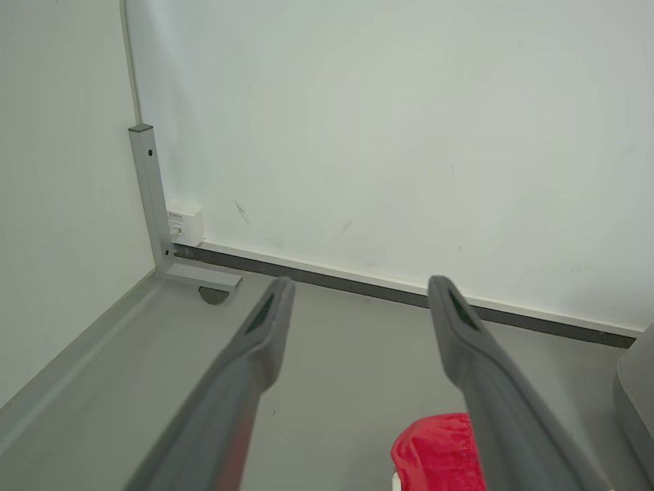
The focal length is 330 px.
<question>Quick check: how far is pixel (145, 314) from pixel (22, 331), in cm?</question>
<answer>27.7 centimeters</answer>
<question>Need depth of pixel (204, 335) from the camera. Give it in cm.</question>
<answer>71.8 centimeters</answer>
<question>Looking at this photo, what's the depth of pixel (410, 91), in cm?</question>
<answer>63.6 centimeters</answer>
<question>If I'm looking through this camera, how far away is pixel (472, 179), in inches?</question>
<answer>27.0 inches</answer>
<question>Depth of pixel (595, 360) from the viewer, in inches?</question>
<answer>29.2 inches</answer>
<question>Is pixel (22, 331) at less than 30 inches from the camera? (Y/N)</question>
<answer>Y</answer>
